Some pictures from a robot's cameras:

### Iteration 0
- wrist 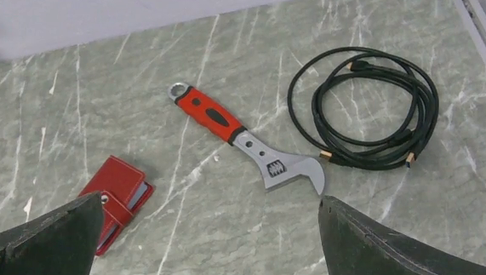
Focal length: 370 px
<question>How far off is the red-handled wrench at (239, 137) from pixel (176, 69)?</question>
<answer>Approx. 6.4in</answer>

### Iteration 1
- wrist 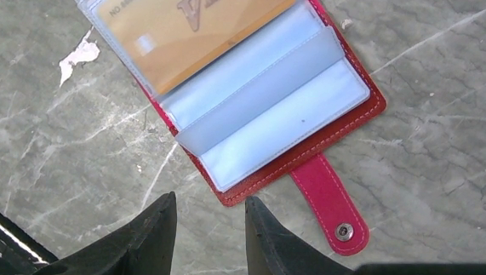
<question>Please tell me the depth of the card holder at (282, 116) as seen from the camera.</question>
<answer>Approx. 7.7in</answer>
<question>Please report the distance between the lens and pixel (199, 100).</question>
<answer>Approx. 7.9in</answer>

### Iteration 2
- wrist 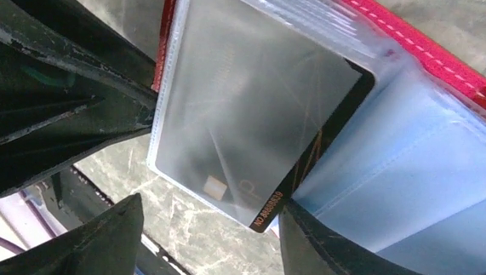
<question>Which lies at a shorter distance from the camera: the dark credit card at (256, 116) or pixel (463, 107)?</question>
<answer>Pixel (463, 107)</answer>
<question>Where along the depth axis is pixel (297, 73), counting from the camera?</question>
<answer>Approx. 4.0in</answer>

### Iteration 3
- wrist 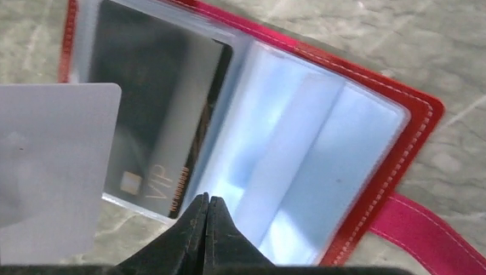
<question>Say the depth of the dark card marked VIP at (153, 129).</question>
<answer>Approx. 6.1in</answer>
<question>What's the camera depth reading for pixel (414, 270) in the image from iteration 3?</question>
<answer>Approx. 6.5in</answer>
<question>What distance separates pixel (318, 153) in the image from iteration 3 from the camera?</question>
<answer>Approx. 5.8in</answer>

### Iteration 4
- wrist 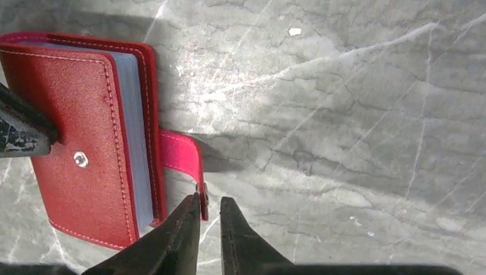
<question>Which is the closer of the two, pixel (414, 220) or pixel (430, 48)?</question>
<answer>Pixel (430, 48)</answer>
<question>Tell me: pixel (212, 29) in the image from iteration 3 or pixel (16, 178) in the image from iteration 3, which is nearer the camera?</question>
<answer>Pixel (16, 178) in the image from iteration 3</answer>
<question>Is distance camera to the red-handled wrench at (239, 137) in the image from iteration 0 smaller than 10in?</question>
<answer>No</answer>
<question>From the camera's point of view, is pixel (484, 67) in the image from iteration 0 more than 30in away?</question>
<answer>No</answer>
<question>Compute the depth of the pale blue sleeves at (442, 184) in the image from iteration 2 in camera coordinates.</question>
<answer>Approx. 3.9in</answer>
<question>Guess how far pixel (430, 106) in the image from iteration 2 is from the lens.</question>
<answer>Approx. 3.6in</answer>
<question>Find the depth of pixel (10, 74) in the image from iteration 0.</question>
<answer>Approx. 23.9in</answer>
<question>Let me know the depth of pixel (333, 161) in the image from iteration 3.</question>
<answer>Approx. 5.7in</answer>
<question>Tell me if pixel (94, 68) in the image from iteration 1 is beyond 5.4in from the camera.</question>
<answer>Yes</answer>
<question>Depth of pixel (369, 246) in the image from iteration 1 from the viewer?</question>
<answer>Approx. 8.3in</answer>
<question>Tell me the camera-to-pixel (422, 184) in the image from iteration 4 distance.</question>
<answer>Approx. 6.0in</answer>
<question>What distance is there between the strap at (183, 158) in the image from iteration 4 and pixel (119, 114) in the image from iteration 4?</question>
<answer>Approx. 1.7in</answer>
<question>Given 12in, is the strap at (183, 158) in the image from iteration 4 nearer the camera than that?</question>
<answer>Yes</answer>
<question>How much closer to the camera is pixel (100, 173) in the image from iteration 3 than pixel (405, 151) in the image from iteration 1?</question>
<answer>2.5in</answer>
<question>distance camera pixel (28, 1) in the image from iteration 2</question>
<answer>Approx. 4.9in</answer>
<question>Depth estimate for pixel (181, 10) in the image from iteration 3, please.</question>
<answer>Approx. 5.8in</answer>
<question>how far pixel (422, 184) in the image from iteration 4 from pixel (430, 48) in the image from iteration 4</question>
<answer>Approx. 2.1in</answer>
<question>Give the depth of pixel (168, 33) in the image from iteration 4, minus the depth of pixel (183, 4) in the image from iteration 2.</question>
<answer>1.9in</answer>
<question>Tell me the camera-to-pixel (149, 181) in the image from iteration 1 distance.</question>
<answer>Approx. 8.8in</answer>
